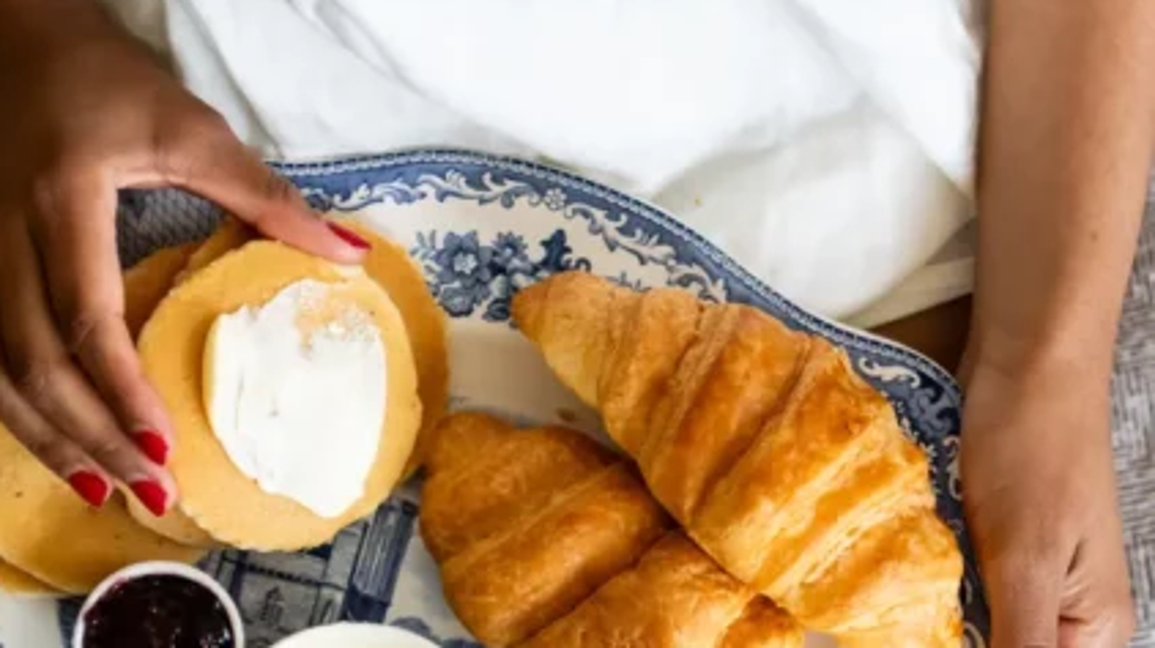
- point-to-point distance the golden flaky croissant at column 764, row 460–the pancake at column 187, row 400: 160 mm
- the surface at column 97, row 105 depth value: 653 mm
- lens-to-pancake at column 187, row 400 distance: 652 mm
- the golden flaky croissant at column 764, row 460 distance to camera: 645 mm
